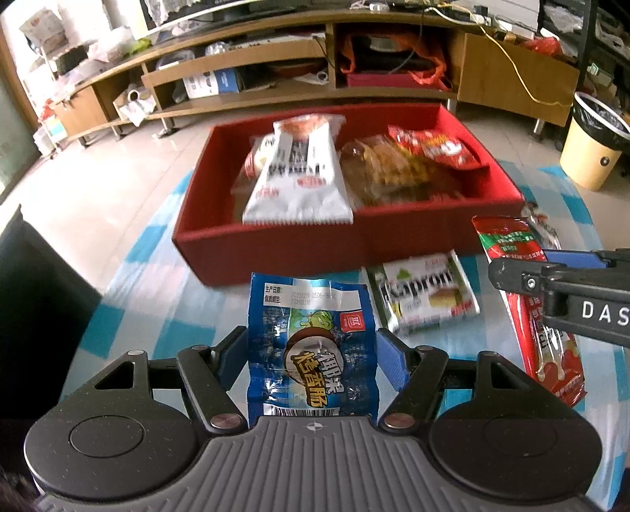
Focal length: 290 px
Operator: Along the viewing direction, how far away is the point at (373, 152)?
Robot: Around 0.284 metres.
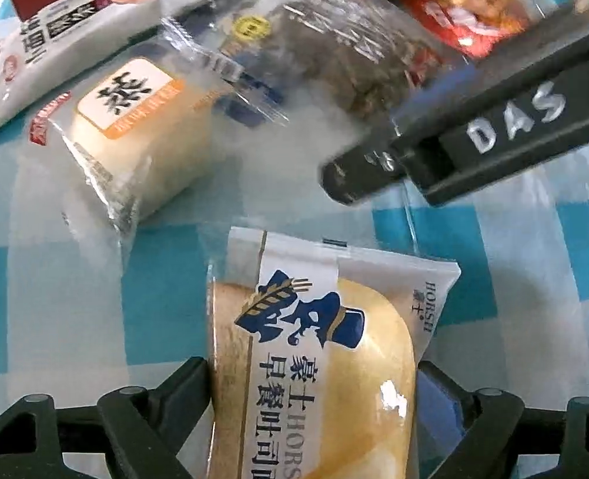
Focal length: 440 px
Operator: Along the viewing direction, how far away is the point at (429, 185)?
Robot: Around 0.096 metres.
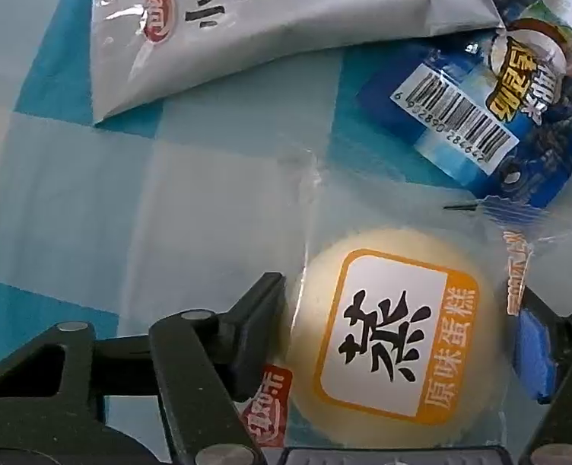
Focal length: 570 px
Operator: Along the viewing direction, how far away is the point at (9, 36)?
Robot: Around 0.184 metres.
